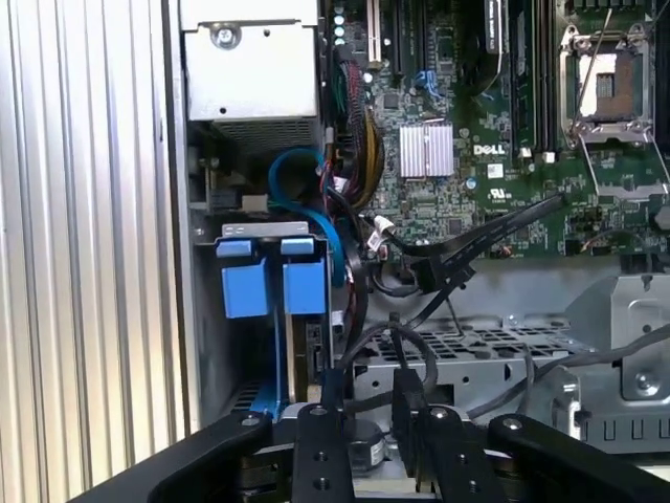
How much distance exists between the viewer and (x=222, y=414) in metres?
0.255

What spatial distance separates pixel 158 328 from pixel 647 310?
378 millimetres

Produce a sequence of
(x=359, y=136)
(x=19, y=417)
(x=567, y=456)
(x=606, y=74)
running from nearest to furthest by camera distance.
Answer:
(x=567, y=456), (x=359, y=136), (x=606, y=74), (x=19, y=417)

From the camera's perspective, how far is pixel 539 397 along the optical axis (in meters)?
0.253

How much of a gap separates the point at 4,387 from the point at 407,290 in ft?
1.202

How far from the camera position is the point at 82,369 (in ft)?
1.214

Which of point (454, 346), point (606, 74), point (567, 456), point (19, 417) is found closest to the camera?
point (567, 456)

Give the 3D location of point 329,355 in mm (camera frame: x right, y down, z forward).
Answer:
(-3, 54, 223)

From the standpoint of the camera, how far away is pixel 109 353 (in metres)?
0.366

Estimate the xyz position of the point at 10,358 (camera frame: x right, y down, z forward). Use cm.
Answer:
(-28.9, 9.2, 36.4)

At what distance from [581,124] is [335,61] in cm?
21.5

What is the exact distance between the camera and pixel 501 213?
1.138 feet

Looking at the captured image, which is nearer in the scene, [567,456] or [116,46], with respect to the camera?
[567,456]

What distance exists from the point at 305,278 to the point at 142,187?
226 mm

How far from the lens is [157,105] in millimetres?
360

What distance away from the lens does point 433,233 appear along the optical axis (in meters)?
0.348

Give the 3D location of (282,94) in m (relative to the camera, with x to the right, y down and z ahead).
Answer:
(-0.026, -0.077, 0.198)

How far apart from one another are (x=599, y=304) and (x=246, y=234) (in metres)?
0.245

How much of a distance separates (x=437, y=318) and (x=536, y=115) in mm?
186

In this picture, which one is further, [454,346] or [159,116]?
[159,116]

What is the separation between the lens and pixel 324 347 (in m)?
0.221

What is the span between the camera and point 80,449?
0.368 meters

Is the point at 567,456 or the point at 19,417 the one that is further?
the point at 19,417
